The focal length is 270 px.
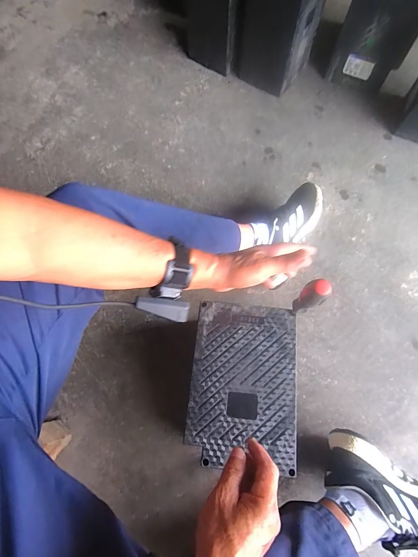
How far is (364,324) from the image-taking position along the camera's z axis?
2.067 feet

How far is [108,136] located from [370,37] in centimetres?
78.2

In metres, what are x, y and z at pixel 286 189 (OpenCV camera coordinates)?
(0.217, -0.242, 0.769)

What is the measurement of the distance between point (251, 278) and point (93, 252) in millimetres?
189

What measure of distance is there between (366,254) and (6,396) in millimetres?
788

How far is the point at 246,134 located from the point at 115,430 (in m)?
0.85

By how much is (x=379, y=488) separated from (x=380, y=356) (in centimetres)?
26.2

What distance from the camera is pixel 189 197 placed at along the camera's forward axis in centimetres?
77.0

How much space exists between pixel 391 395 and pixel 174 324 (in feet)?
1.64

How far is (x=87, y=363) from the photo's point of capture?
60.9cm

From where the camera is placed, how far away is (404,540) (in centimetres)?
39.9

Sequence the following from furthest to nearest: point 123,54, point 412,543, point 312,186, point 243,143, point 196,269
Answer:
point 123,54
point 243,143
point 312,186
point 412,543
point 196,269

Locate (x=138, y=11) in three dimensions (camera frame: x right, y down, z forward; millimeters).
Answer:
(-255, -965, 1044)

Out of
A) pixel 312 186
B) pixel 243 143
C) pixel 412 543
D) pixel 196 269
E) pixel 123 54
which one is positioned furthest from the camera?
pixel 123 54

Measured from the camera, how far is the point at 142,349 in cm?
62.7

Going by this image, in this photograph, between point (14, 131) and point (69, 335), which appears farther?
point (14, 131)

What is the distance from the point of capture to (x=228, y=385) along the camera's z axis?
17.55 inches

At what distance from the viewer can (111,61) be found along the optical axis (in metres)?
0.96

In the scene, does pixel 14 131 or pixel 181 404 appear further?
pixel 14 131

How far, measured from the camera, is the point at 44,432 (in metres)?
0.49

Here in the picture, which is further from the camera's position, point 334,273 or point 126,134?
point 126,134

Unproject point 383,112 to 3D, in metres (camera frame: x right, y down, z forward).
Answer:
(0.539, -0.505, 0.860)

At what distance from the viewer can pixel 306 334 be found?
0.62 meters
